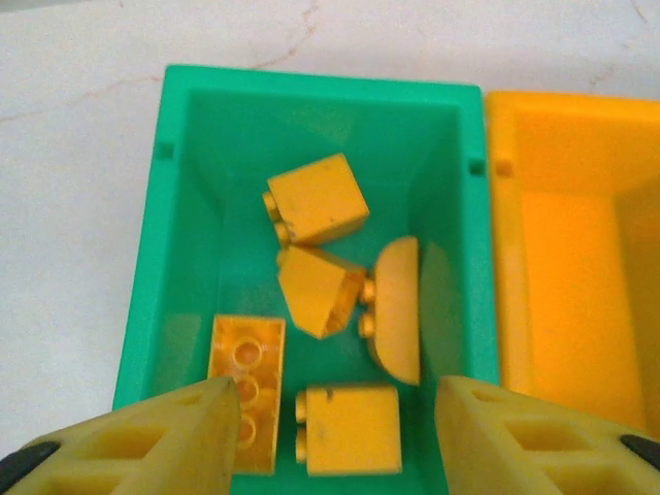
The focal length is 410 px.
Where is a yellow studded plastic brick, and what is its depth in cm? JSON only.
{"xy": [249, 342], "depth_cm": 17.9}
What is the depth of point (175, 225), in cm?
13.8
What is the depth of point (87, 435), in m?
0.066
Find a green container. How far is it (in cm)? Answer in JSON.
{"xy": [234, 128], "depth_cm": 16.8}
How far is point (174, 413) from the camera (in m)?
0.074
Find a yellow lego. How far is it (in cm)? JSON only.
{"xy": [349, 435], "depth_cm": 16.4}
